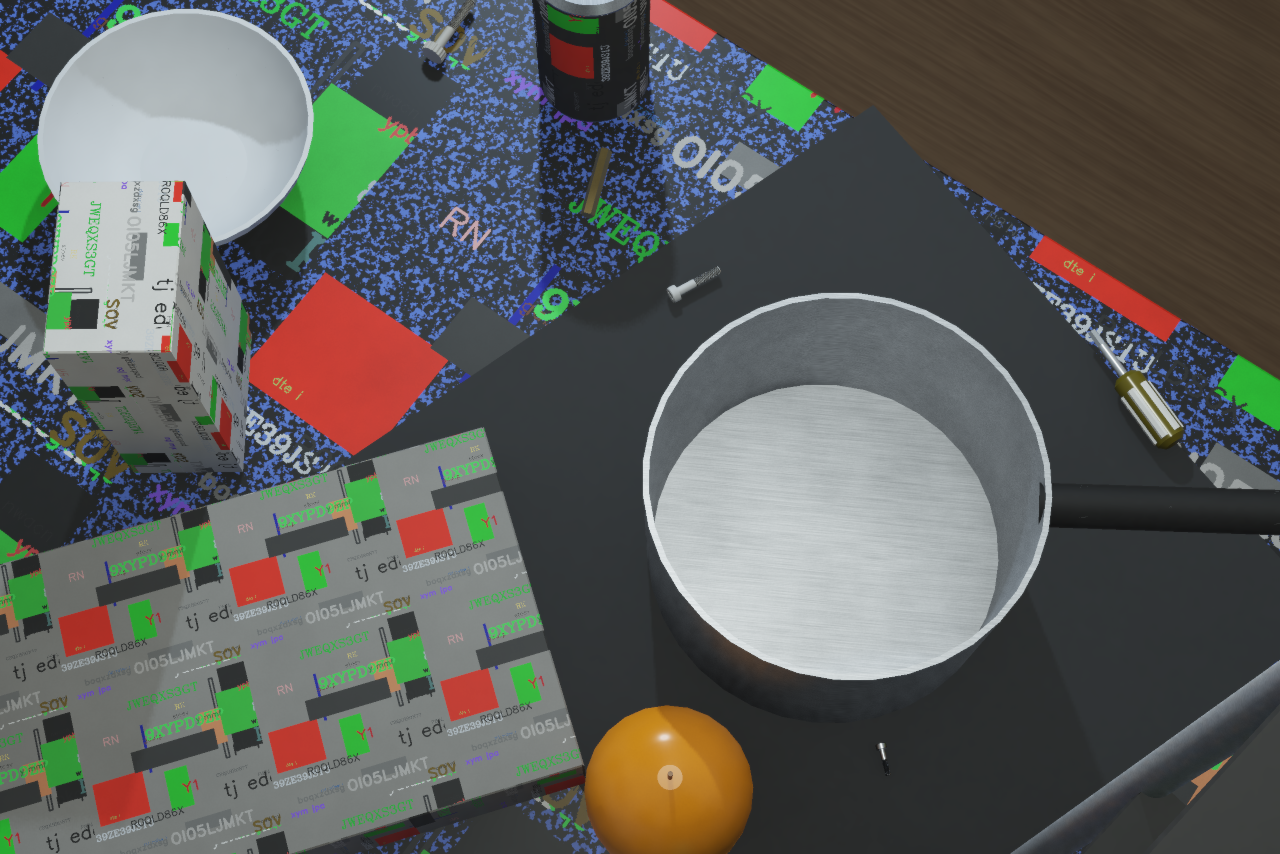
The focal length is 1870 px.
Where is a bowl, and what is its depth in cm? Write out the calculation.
Position in the image: (183, 115)
Edges: (54, 82), (307, 154)
Span in the image = sqrt((307 - 54)^2 + (154 - 82)^2) = 263 px
Physical span ≈ 15.1 cm
Depth = focal length * physical span / span in the image = 1870 * 15.1 / 263 = 107.4 cm
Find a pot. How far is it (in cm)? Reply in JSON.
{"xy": [863, 505], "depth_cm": 102.7}
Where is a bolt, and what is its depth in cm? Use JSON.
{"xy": [691, 284], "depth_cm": 106.9}
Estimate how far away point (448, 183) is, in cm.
110.1
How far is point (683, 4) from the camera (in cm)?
197.6
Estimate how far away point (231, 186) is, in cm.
109.6
